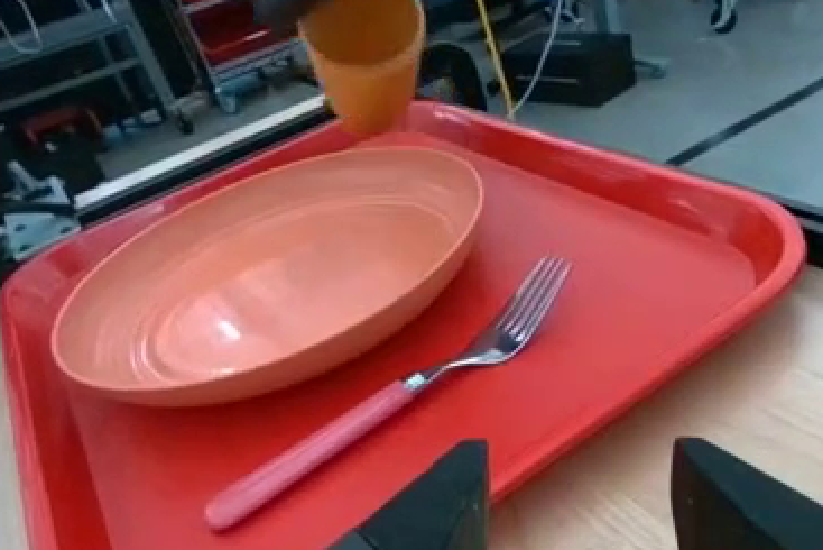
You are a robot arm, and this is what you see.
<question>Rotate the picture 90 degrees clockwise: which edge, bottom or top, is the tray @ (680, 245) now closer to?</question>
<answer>bottom</answer>
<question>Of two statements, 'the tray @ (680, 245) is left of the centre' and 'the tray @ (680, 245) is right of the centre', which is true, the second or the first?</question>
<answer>the second</answer>
